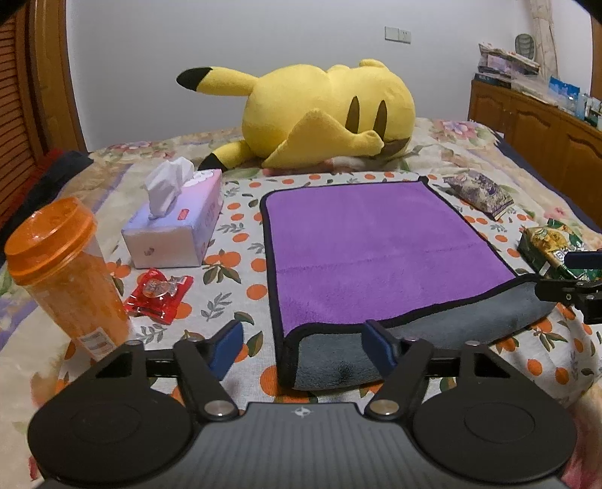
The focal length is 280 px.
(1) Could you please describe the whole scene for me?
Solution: Various items are laid out on a bed with a floral cover and a fruit-patterned cloth, with a large plush toy lying behind them. A dark robotic gripper reaches in from the bottom of the view. A pale wall and wooden furniture are visible in the background.
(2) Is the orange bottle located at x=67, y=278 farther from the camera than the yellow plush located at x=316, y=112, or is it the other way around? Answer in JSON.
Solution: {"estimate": "yellow plush"}
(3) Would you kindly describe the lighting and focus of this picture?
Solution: The scene is evenly lit and mostly in clear focus.
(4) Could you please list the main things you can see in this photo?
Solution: Yellow plush, tissue box, purple cloth, orange-lidded container, small packets, wooden cabinet, gripper.
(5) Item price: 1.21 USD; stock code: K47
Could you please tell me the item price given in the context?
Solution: The item price is 1.21 USD.
